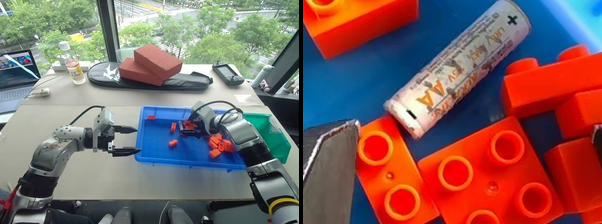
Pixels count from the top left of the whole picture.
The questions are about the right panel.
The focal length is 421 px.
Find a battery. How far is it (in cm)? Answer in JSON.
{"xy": [455, 84], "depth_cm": 11.3}
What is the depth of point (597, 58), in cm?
11.3
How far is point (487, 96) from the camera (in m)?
0.125
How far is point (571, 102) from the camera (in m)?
0.113
